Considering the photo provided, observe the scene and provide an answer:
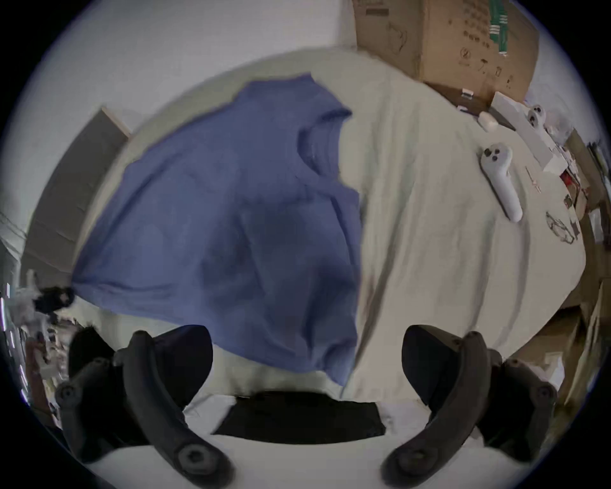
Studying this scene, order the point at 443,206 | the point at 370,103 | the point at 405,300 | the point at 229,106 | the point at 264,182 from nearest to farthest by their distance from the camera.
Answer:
the point at 405,300 < the point at 443,206 < the point at 264,182 < the point at 370,103 < the point at 229,106

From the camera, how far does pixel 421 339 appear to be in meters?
0.067

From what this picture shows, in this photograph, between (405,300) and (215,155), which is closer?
(405,300)

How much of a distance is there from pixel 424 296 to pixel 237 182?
256 mm

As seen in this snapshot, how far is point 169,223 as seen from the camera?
0.750 feet

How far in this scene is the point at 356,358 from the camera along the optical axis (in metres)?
0.133

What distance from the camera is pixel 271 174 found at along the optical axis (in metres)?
0.218

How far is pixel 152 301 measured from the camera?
0.186 meters

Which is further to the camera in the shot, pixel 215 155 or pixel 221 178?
pixel 215 155

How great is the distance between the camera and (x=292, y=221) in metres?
0.189

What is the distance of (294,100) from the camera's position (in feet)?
0.934

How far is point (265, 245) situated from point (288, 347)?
10.3 cm

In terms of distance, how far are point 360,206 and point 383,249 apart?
0.167 feet

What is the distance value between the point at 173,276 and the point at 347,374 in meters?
0.233

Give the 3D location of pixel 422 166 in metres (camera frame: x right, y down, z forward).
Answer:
(0.149, -0.100, 0.186)

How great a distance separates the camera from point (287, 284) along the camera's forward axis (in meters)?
0.167

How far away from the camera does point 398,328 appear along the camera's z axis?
0.135 meters

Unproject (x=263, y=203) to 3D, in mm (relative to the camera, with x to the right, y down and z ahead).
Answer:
(-49, -48, 205)

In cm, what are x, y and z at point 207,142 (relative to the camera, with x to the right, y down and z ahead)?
(-19.5, -20.2, 28.7)

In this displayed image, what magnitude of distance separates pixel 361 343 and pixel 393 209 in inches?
5.30

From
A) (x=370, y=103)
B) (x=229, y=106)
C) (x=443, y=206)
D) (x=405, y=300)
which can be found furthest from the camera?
(x=229, y=106)
